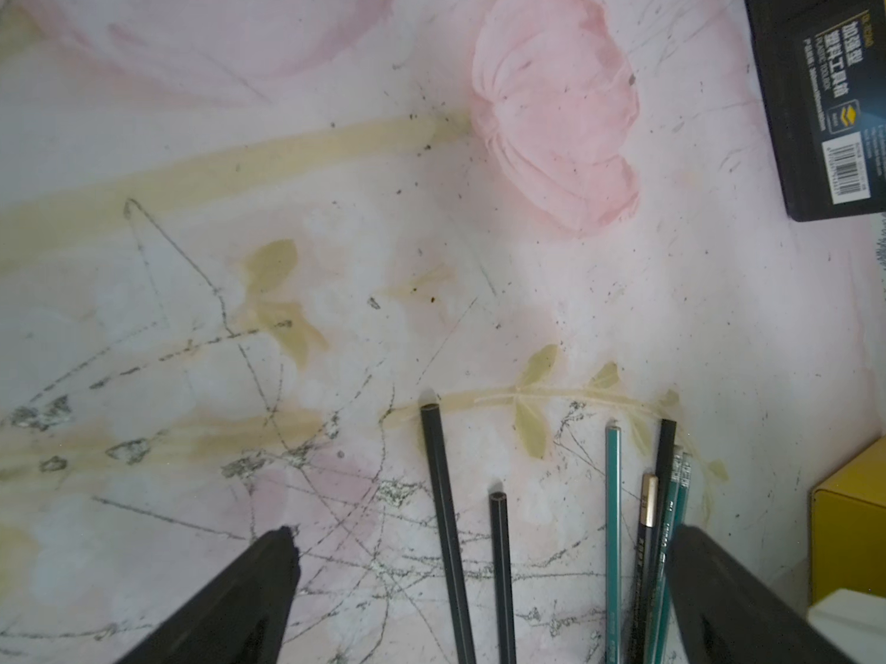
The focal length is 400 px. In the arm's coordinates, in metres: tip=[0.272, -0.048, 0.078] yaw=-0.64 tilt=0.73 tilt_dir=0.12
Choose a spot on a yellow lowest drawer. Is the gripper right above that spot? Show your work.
Yellow lowest drawer: pixel (884, 507)
Spot straight below the gripper: (392, 476)
Gap right in the image ≈ 0.361 m
Gap up in the image ≈ -0.074 m
Image right, in the arm's axes = (cos(yaw), sin(yaw)) = (cos(-0.64), sin(-0.64)) = (0.802, -0.597)
Image up, in the arm's axes = (-sin(yaw), cos(yaw)) = (0.597, 0.802)
Move = gap right · image right + gap up · image up = 0.361 · (0.802, -0.597) + (-0.074) · (0.597, 0.802) = (0.245, -0.275) m
New position = tip + move = (0.272, -0.048) + (0.245, -0.275) = (0.517, -0.323) m
Distance to move = √(0.245² + (-0.275)²) = 0.368 m
Lined up (within 0.02 m)? 0.368 ≥ 0.02, so no
